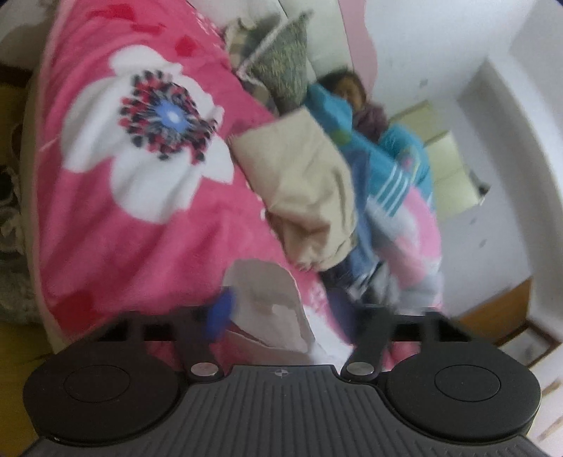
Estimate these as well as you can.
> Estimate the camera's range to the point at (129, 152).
Approximately 179 mm.
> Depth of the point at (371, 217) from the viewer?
Approximately 638 mm.
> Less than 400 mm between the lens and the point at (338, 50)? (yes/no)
No.
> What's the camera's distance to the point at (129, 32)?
Approximately 202 mm.
